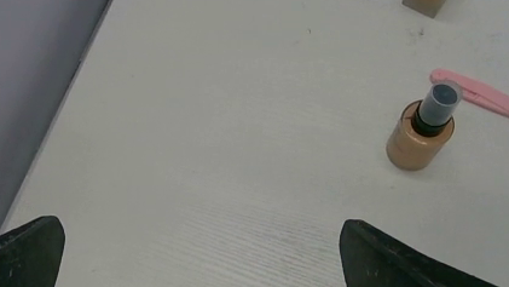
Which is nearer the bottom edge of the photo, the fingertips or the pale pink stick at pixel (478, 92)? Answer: The fingertips.
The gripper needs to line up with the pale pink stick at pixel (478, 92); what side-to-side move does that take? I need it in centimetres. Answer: 21 cm right.
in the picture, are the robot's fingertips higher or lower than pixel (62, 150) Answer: Lower.
